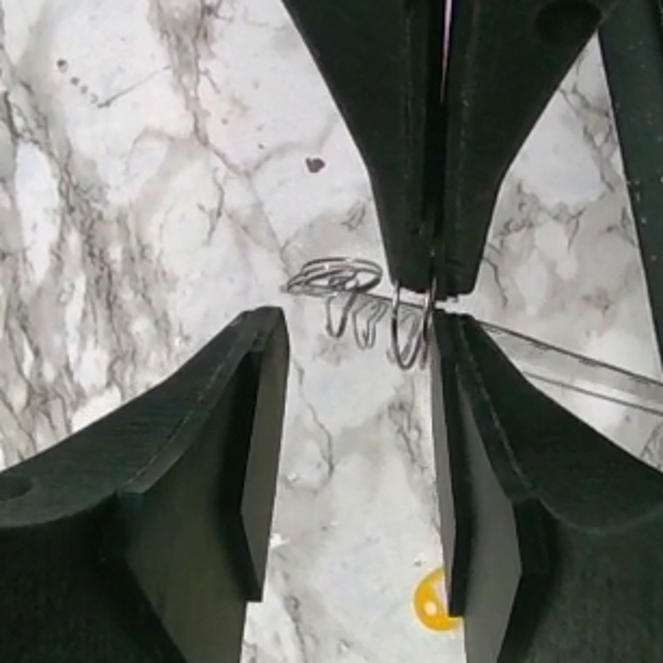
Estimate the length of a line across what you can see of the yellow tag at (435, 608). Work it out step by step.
True span ≈ 2.1 cm
Opposite edges: (425, 579), (443, 630)
Apparent span = √((443 − 425)² + (630 − 579)²) = 54 px
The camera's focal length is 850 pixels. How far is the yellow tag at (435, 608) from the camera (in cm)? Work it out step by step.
Depth = focal length × true span / apparent span = 850 × 2.1 / 54 = 33.1 cm
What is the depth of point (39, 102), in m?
0.444
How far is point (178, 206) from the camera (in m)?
0.414
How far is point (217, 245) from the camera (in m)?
0.405
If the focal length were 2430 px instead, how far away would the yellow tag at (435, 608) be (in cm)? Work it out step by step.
Depth = focal length × true span / apparent span = 2430 × 2.1 / 54 = 94.5 cm
